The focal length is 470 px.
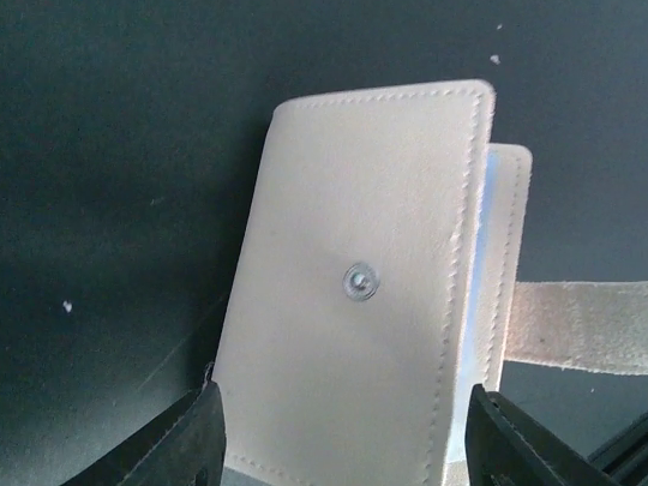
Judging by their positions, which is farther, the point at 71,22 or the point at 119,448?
the point at 71,22

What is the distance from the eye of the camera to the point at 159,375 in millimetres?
133

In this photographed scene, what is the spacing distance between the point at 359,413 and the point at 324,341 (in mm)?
18

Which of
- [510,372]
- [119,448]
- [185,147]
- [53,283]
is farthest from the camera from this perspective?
[510,372]

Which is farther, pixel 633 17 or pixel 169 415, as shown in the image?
pixel 633 17

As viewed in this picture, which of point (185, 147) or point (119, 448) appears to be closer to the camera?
point (119, 448)

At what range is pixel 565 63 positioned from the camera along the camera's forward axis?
264 mm

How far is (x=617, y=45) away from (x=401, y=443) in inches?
12.71

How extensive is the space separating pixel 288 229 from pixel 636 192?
29.4 cm

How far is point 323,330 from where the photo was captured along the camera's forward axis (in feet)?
0.363

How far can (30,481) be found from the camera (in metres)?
0.115

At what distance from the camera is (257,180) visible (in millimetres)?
138

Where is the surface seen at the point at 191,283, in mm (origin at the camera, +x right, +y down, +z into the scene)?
(-39, 12, 139)

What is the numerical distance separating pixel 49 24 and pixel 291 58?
7.1 cm

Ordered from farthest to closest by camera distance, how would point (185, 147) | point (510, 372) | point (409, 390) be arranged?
1. point (510, 372)
2. point (185, 147)
3. point (409, 390)

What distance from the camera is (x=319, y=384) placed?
0.107m

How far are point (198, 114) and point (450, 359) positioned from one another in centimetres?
10.1

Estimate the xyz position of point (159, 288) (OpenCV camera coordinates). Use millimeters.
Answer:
(-46, 13, 134)

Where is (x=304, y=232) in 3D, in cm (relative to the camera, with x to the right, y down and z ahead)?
(-0.5, -0.3, 12.0)

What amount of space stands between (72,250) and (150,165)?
31 millimetres

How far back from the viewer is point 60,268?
0.121 metres

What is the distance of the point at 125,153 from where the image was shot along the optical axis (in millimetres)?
131

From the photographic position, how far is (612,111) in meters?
0.295
